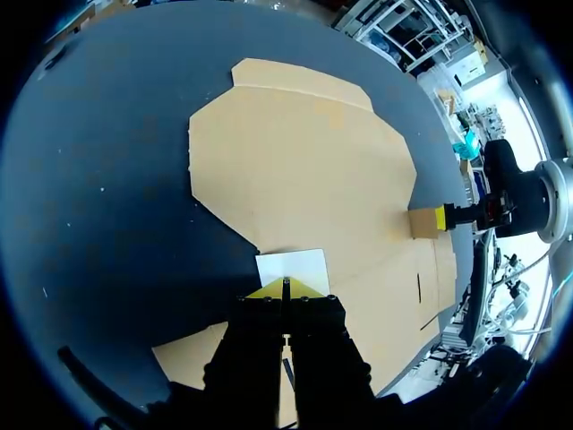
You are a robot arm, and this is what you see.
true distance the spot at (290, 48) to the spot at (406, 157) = 216 millimetres
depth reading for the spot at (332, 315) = 67 millimetres
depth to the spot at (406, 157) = 221 millimetres
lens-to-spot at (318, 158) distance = 151 millimetres
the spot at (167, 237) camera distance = 96 millimetres
